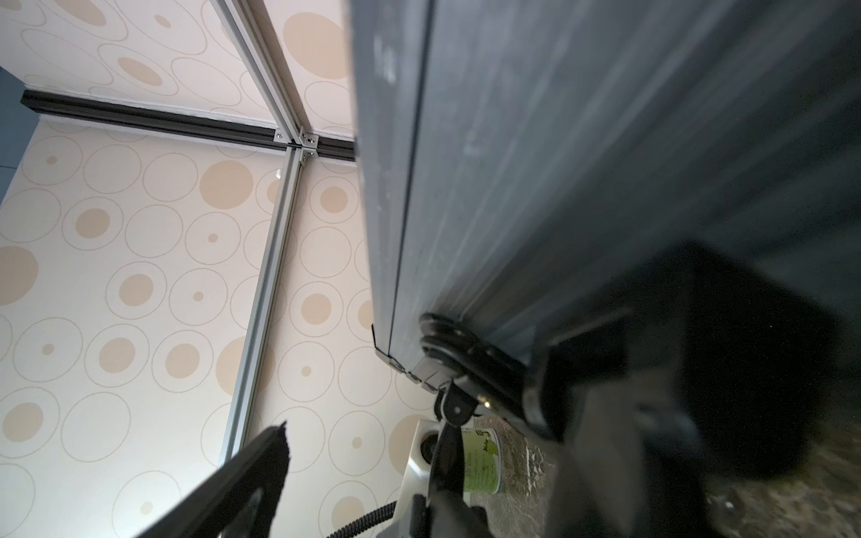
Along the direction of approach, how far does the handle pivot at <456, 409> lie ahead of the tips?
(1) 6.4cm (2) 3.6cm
2
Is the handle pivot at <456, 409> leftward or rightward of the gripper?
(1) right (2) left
1
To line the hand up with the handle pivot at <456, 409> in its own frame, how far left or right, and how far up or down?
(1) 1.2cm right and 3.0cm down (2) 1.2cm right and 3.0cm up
1
